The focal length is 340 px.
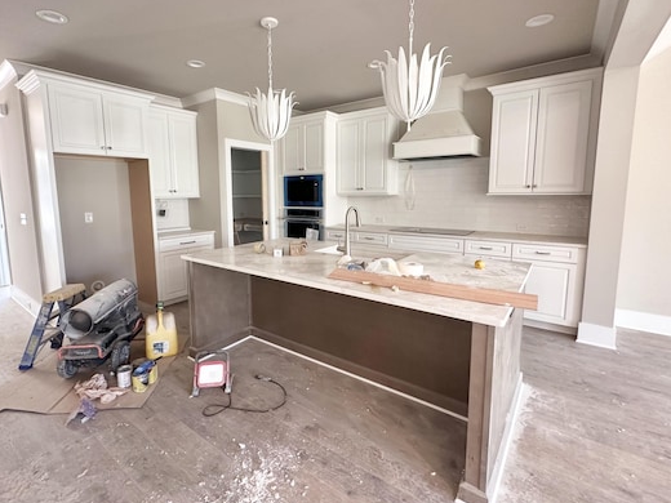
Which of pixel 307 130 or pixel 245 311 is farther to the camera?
pixel 307 130

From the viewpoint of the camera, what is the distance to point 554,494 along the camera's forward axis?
174 cm

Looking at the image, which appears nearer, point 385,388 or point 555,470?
point 555,470

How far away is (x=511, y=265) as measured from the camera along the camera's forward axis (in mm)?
2334

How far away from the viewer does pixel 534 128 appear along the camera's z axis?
139 inches

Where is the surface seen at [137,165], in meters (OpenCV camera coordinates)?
(-2.41, -1.04, 3.89)

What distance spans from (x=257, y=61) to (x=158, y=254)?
2415 millimetres

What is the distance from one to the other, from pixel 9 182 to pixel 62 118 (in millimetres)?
1543

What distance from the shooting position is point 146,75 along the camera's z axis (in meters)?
3.44

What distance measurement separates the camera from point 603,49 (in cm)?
321

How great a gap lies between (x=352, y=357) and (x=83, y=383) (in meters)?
1.97

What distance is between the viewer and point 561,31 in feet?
9.36

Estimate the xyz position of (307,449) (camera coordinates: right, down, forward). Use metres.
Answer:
(-0.16, 1.08, 1.93)

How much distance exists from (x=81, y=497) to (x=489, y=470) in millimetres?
1881

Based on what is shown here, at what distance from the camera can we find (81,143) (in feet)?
10.2

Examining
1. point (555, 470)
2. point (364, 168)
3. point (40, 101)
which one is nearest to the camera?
point (555, 470)

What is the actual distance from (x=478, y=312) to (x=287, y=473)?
1.23 meters

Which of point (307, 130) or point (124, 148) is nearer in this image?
point (124, 148)

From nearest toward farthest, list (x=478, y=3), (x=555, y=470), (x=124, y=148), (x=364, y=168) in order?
(x=555, y=470)
(x=478, y=3)
(x=124, y=148)
(x=364, y=168)

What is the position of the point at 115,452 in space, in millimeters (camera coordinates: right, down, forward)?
(-1205, 1086, 1834)

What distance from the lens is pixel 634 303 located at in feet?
12.1

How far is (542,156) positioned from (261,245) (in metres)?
2.93

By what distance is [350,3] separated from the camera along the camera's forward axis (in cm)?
226
